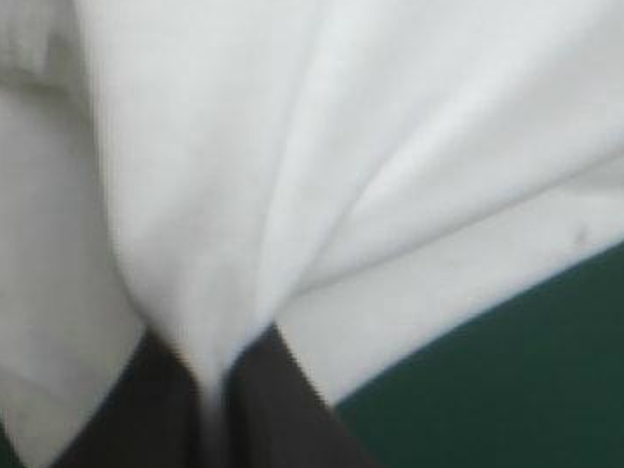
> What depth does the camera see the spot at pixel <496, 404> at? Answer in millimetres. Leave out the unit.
212
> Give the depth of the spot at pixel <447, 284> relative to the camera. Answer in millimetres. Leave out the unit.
185
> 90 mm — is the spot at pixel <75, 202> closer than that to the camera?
Nope.
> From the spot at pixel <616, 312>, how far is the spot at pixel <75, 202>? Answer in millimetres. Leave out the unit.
124
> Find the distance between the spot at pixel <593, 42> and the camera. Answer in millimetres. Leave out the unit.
171
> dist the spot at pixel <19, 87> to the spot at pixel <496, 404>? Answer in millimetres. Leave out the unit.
129
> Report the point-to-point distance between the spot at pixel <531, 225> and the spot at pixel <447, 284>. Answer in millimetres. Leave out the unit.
22
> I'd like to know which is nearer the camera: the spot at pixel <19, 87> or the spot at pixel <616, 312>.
spot at pixel <19, 87>
